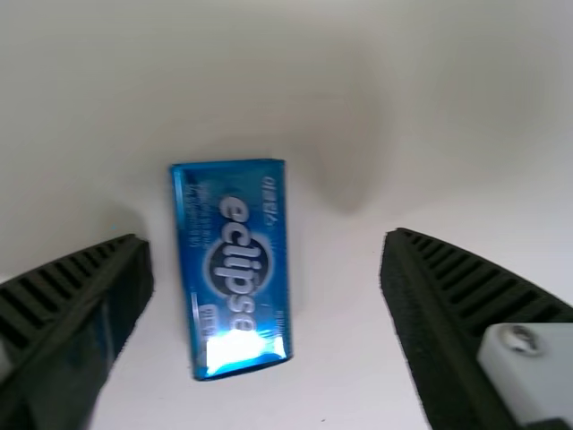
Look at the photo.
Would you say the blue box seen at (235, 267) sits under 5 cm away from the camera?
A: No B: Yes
A: No
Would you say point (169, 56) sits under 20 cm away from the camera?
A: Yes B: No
A: Yes
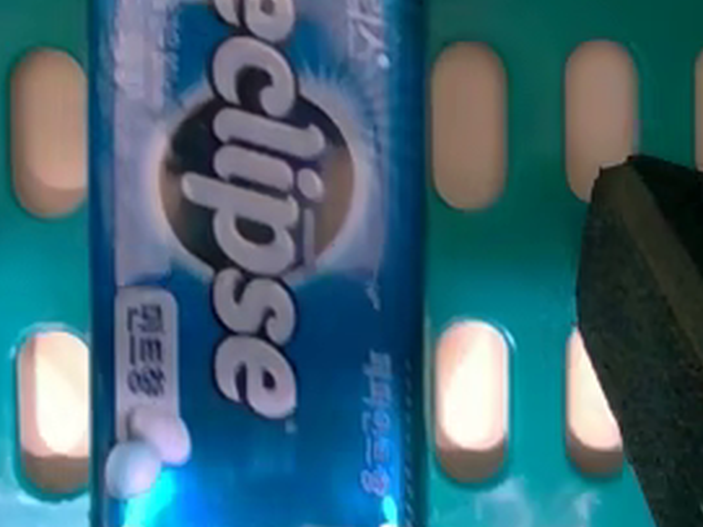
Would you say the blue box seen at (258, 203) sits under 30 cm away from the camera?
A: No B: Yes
B: Yes
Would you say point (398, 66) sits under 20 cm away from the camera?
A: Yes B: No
A: Yes
